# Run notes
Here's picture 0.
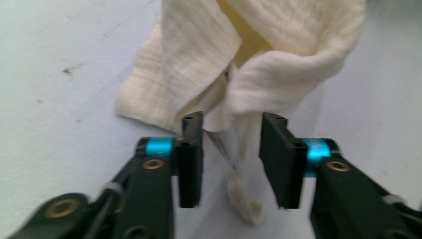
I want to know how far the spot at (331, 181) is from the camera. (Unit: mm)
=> 61 millimetres
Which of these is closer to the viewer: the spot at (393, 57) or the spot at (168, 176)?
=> The spot at (168, 176)
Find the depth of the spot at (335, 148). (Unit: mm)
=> 78 millimetres
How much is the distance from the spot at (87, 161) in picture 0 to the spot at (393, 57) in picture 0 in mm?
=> 255 millimetres
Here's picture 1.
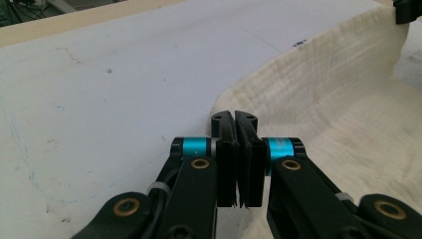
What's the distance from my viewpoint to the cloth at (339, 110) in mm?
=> 227 millimetres
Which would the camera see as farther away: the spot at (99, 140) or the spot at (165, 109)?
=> The spot at (165, 109)
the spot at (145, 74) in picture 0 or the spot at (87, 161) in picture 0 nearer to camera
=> The spot at (87, 161) in picture 0
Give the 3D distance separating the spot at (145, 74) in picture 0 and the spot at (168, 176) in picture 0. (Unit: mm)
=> 110 millimetres
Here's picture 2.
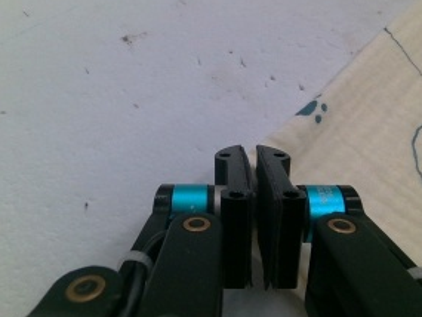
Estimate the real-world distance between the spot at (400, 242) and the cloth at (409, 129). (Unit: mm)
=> 56 millimetres
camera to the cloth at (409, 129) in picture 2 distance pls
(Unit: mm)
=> 140 millimetres
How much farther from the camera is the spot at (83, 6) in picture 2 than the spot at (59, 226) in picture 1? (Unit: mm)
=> 43 millimetres
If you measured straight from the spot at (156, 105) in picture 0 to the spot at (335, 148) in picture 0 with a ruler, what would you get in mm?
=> 107 millimetres
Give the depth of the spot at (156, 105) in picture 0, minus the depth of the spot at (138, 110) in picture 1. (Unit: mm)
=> -52 millimetres
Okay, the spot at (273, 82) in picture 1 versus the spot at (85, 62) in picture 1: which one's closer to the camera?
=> The spot at (273, 82) in picture 1
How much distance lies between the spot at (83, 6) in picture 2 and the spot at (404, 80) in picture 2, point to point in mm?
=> 174 millimetres
